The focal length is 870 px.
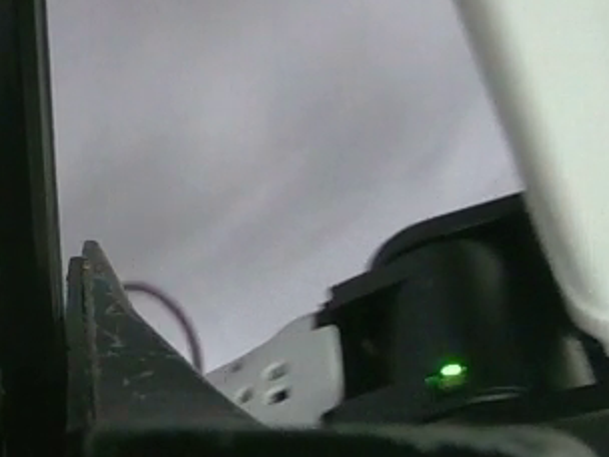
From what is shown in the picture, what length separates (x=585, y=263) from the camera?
229 mm

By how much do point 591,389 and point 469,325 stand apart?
0.034m

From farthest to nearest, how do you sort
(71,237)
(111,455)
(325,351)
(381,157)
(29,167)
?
(71,237)
(381,157)
(325,351)
(29,167)
(111,455)

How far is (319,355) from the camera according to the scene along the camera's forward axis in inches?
11.25

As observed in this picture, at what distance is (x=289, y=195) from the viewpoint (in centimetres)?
61.8

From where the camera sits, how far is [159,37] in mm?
550

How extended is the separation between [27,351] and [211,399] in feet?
0.066

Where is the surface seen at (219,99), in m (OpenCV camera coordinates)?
(-0.057, -0.086, 0.575)

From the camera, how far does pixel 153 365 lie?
9.1 centimetres

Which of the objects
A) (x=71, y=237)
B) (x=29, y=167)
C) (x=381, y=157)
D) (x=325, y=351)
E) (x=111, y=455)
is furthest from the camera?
(x=71, y=237)

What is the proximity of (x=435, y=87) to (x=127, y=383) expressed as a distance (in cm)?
49.4

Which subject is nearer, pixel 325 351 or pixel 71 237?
pixel 325 351

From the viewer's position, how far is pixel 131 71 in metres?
0.567

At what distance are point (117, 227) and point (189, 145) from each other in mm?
98

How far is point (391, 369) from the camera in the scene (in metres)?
0.267

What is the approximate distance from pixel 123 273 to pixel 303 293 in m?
0.140

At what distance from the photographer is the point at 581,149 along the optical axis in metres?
0.209

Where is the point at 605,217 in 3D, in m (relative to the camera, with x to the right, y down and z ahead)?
(0.067, -0.003, 0.220)

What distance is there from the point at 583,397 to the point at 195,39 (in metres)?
0.375

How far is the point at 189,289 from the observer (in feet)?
2.236

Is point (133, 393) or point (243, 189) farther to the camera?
point (243, 189)

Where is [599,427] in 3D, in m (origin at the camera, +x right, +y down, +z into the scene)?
(0.070, 0.048, 0.239)
